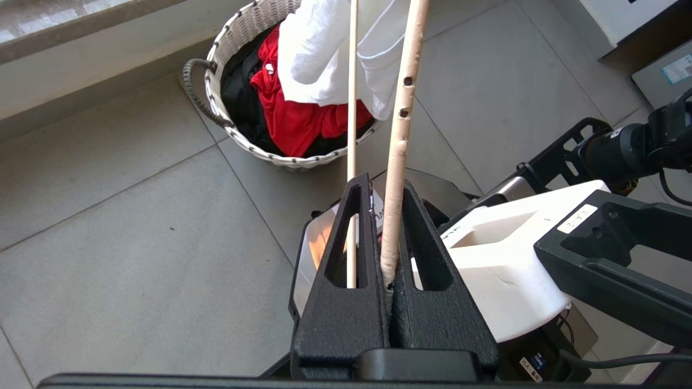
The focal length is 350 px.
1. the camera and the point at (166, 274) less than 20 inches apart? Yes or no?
No.
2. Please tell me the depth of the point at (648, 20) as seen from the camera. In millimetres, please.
1164 millimetres.
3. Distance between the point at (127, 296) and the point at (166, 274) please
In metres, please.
0.097 metres.
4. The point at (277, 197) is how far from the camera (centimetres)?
97.2 centimetres.
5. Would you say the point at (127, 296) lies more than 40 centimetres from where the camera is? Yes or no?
Yes.
